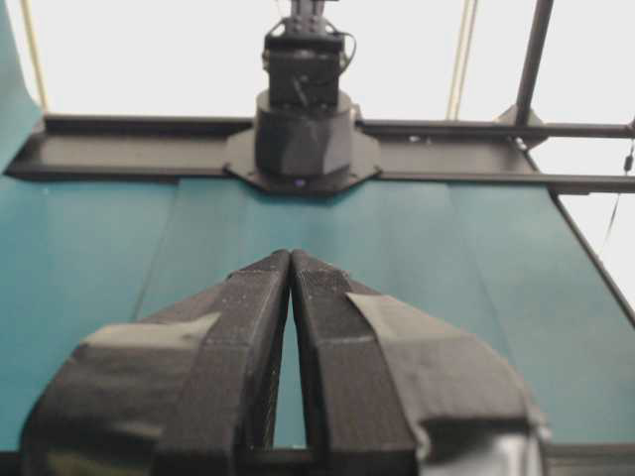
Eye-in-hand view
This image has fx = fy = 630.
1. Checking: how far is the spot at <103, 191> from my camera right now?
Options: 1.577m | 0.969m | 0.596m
0.596m
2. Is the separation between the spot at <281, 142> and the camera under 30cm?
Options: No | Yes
No
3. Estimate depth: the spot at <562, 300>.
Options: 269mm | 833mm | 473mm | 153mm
473mm
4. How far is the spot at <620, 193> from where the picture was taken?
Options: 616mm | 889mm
616mm
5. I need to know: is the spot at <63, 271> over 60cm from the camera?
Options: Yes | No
No
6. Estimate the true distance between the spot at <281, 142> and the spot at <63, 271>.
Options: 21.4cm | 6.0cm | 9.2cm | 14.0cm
21.4cm
